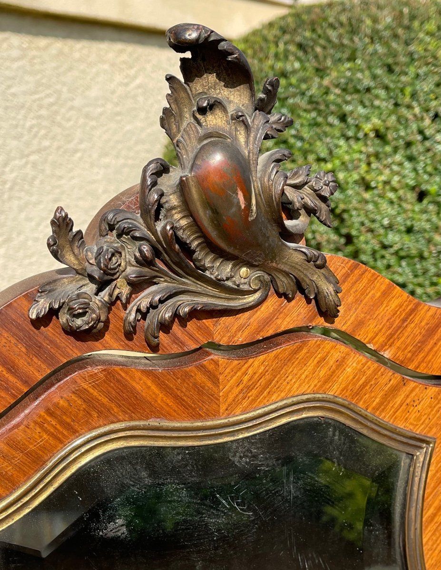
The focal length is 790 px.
1. camera to the rocaille cartouche ornament distance pls
Give it in centimetres.
51.1
2. Along the viewing direction, how far away is the carved rose flower at (83,313)? Give it in centimetres.
50.2
3. What is the distance between the carved rose flower at (83,313) and the rocaille cartouche ornament at (201,211), measured point to point? Give it in centimetres.
10.0
4. Tell me the distance from the viewpoint to pixel (238,324). Give it in centimetres.
56.5
